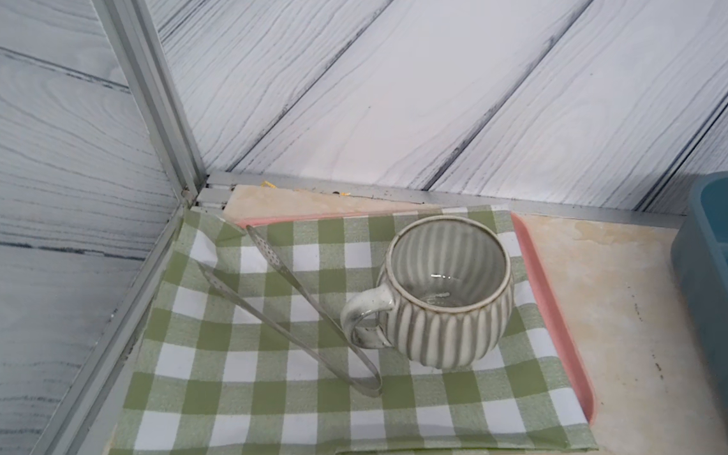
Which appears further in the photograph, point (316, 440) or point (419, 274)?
point (419, 274)

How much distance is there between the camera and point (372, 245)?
1.264 feet

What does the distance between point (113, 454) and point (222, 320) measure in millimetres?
111

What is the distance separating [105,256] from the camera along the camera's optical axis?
40.4 cm

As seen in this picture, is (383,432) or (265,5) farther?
(265,5)

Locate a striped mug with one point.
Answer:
(445, 304)

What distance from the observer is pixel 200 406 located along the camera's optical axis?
292 millimetres

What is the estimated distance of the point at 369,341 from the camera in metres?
0.305

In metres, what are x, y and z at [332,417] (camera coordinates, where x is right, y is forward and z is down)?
(-0.022, 0.293, 0.125)

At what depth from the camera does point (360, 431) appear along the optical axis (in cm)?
28.4

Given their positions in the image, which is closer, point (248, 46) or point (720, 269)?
point (720, 269)

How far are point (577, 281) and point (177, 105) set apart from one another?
1.367 ft

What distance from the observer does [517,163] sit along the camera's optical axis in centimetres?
44.2

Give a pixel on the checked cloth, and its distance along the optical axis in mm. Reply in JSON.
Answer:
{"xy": [331, 416], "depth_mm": 294}

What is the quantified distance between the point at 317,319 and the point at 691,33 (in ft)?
1.207

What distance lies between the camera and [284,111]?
1.444ft

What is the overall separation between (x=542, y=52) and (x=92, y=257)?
432 millimetres

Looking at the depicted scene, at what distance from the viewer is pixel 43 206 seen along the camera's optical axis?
1.106 feet

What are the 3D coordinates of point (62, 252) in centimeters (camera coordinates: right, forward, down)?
(-25.3, 35.7, 2.1)
